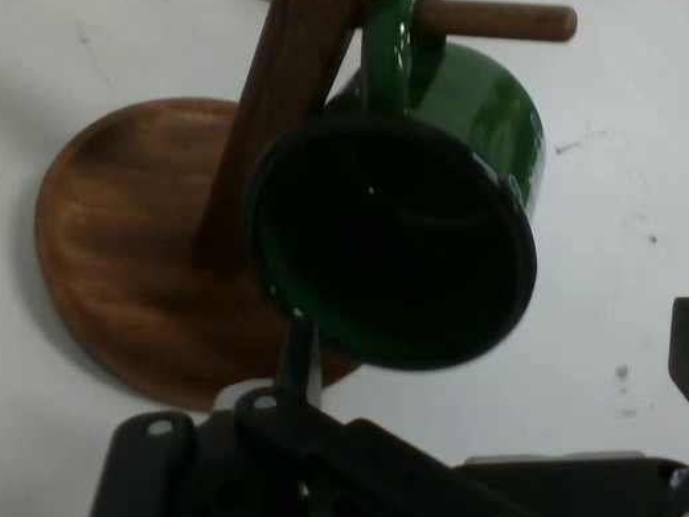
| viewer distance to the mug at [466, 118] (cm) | 21 |
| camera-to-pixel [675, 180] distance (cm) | 51 |
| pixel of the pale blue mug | no pale blue mug in this image |
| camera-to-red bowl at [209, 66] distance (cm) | not in view |
